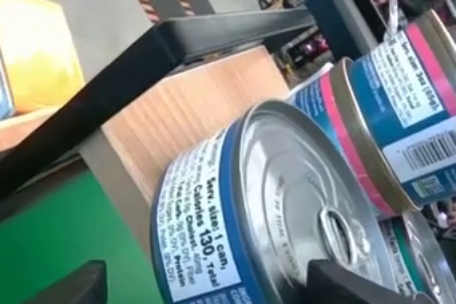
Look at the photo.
Q: How far away does the silver lid at (273, 265) sit from the point where this was shot? Measure in centimetres. Tell me briefly.
A: The depth of the silver lid at (273, 265) is 10 centimetres.
